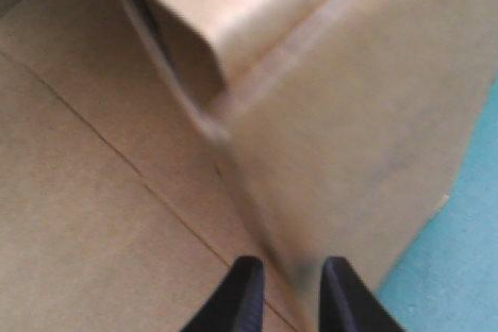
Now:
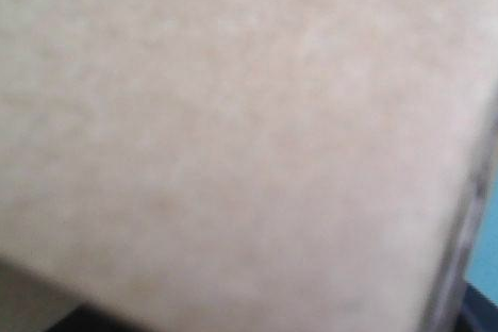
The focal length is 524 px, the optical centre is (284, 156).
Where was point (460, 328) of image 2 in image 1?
on the gripper
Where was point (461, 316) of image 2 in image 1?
on the gripper
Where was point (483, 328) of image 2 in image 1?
on the gripper
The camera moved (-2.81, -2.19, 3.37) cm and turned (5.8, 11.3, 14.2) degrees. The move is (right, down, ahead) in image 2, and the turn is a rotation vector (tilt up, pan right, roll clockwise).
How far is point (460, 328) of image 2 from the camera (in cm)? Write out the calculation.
Same point in image 1: it moves with the camera, so can't triangulate
Depth ≈ 9.2 cm
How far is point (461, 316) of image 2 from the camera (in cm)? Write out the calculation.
Same point in image 1: it moves with the camera, so can't triangulate
Depth ≈ 9.2 cm
